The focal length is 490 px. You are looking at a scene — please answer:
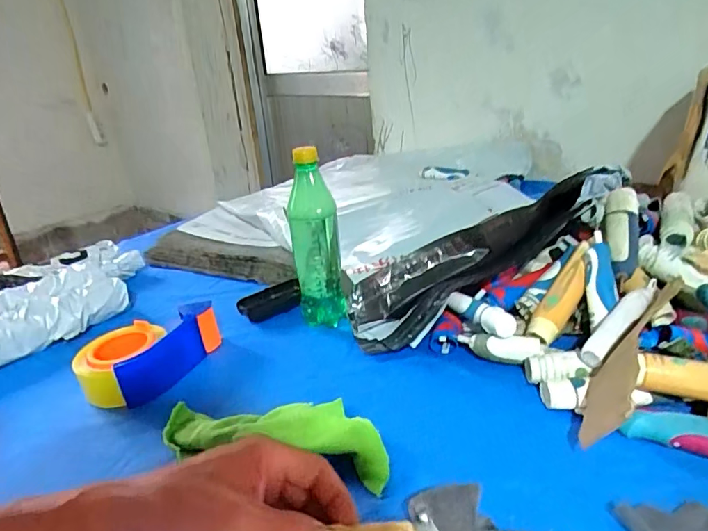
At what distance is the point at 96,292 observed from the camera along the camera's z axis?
708 mm

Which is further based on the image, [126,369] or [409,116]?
[409,116]

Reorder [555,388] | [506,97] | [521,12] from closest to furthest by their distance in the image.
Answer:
[555,388], [521,12], [506,97]

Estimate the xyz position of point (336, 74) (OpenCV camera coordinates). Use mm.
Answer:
(-61, -686, 1752)

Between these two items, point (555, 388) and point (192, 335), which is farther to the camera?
point (192, 335)

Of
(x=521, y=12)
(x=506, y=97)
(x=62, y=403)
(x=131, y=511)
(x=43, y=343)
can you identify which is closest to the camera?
(x=131, y=511)

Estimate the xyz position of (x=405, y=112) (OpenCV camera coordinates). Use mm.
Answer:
(140, -413, 1314)

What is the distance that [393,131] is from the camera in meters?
1.373

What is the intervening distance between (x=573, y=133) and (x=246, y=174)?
161.7 cm

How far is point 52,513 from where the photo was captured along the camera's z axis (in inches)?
11.06

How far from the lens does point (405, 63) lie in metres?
1.231

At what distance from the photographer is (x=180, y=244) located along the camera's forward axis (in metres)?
0.932

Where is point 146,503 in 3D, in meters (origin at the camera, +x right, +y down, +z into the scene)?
(-0.122, 0.139, 0.286)

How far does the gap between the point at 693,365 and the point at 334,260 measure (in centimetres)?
40.9

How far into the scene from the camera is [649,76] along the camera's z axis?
1.041 metres

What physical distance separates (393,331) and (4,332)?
49.3 cm

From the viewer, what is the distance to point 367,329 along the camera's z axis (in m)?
0.618

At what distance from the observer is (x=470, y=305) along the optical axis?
1.874ft

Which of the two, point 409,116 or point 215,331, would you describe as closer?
point 215,331

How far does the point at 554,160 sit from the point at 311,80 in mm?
1002

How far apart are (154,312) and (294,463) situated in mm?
497

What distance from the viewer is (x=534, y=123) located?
43.79 inches

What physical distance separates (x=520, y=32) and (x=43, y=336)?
113.8 cm
